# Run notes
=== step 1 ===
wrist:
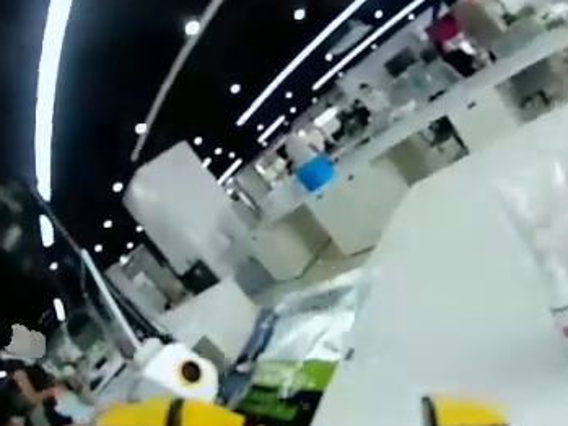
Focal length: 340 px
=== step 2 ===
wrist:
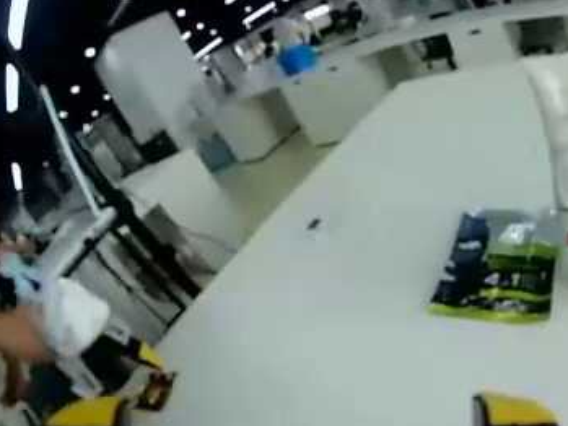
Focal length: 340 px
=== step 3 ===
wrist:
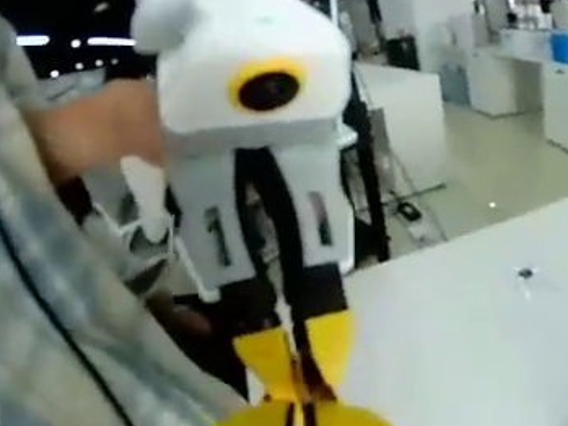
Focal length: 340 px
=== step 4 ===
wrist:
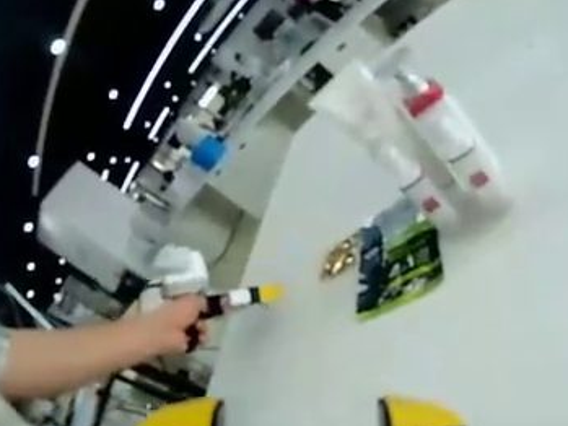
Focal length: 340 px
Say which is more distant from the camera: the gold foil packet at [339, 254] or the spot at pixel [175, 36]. The spot at pixel [175, 36]
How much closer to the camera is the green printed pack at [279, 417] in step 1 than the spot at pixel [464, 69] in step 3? 3.07m
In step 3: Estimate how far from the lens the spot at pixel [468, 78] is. ~3.02m
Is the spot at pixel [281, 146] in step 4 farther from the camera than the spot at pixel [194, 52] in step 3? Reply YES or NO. YES
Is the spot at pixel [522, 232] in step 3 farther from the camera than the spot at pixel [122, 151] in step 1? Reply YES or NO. NO
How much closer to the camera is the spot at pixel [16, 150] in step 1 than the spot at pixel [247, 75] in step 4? 3.03m
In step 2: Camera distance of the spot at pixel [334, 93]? ~2.64m
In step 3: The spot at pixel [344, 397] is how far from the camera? ~0.33m
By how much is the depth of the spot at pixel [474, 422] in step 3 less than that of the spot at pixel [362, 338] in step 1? 0.28m
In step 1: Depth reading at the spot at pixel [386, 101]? ~5.19m
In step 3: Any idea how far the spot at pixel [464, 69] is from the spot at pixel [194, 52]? ~4.06m
